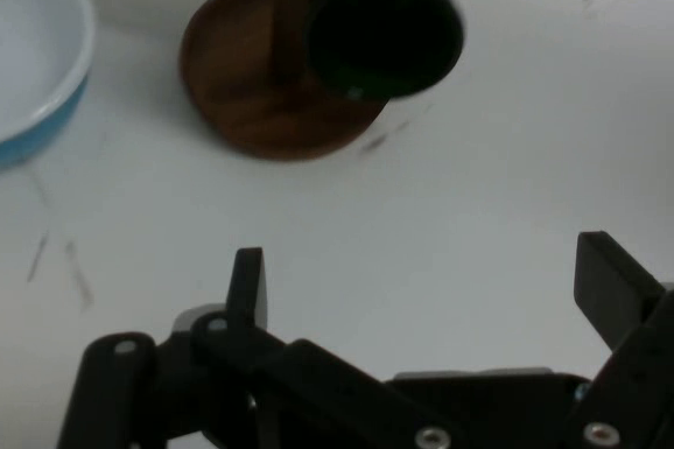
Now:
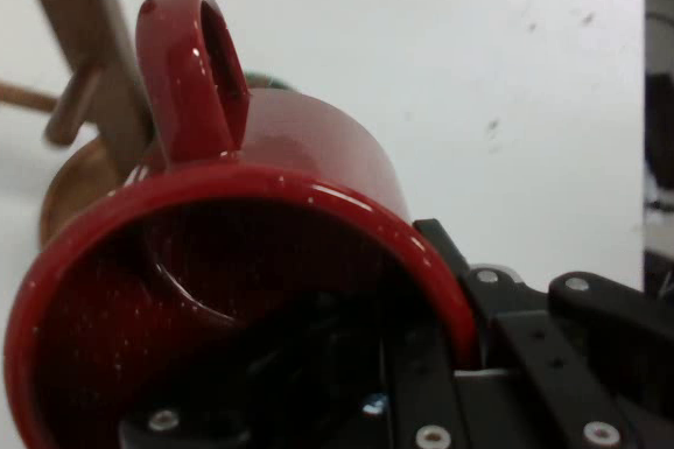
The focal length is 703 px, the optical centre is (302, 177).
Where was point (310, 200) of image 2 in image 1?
out of view
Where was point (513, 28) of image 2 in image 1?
out of view
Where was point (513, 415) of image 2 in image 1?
on the gripper
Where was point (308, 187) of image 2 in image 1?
out of view
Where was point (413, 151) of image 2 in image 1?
[514, 17]
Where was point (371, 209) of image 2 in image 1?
out of view
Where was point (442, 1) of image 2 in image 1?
out of view
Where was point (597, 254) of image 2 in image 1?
out of view
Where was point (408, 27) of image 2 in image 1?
out of view
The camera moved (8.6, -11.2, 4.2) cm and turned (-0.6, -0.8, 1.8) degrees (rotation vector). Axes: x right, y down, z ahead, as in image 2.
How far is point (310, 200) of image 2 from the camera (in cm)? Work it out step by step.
In image 1: out of view, so can't triangulate
Estimated depth ≈ 12.8 cm
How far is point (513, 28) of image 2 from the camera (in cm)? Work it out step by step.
In image 1: out of view, so can't triangulate
Estimated depth ≈ 54.1 cm
